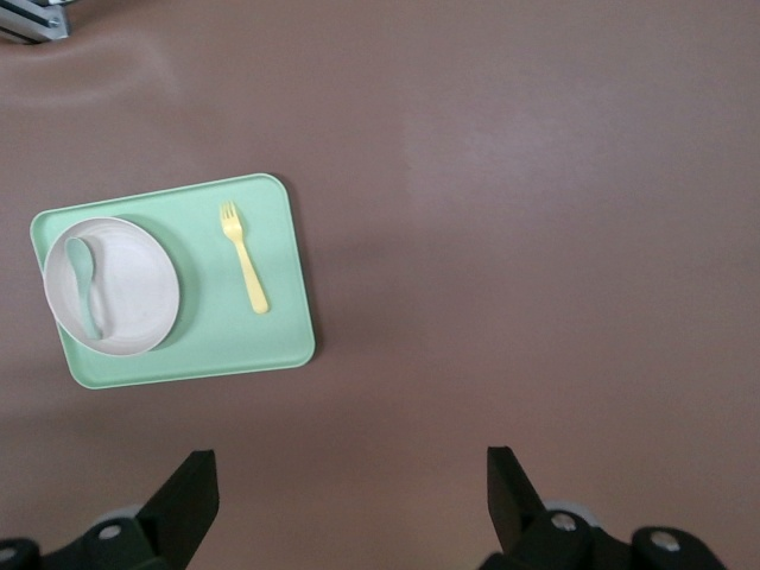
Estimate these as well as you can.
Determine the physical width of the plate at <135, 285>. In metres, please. 0.184 m
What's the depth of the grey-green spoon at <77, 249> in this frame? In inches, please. 24.4 in
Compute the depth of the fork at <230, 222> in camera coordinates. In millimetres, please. 609 mm
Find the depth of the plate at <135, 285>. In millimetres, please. 645 mm
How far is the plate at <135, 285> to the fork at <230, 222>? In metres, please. 0.173 m
